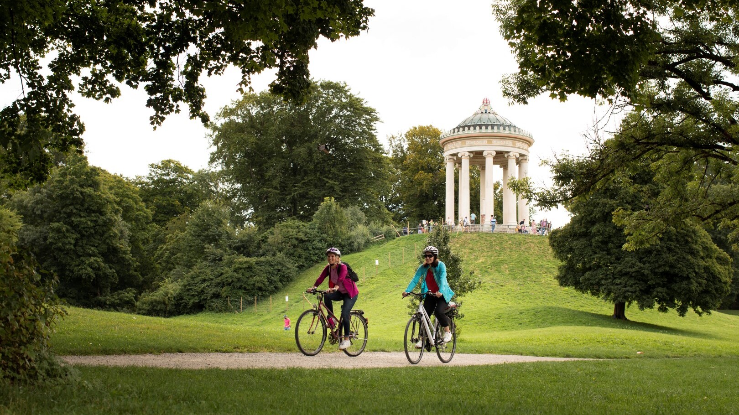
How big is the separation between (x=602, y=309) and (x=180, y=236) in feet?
94.6

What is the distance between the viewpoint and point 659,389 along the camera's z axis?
8.03 m

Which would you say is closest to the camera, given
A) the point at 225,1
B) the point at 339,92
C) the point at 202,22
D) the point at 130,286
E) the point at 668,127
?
the point at 225,1

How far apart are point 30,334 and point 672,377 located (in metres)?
9.02

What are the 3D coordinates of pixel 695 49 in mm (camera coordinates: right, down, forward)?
(6992, -3396, 13773)

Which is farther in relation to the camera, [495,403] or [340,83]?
[340,83]

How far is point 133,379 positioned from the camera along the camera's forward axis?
6.75 m

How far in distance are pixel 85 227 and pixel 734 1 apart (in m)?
37.5

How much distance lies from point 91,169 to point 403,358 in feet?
112

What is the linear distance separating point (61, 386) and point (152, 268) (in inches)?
1855

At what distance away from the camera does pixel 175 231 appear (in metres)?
52.2

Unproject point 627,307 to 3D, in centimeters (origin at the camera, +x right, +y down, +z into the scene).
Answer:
(1379, 534, 3431)

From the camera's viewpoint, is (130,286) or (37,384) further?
(130,286)

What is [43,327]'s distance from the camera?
6.13 metres

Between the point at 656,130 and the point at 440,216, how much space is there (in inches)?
1937

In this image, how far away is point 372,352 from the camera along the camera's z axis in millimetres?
12523

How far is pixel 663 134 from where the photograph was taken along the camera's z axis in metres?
15.0

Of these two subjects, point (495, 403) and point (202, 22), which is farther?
point (202, 22)

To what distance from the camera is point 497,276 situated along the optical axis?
39438 millimetres

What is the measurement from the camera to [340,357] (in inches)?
433

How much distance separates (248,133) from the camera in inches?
2131

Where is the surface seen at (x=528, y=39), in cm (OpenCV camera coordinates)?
(211, -223, 855)

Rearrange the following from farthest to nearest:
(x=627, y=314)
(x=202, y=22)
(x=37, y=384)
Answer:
(x=627, y=314), (x=202, y=22), (x=37, y=384)
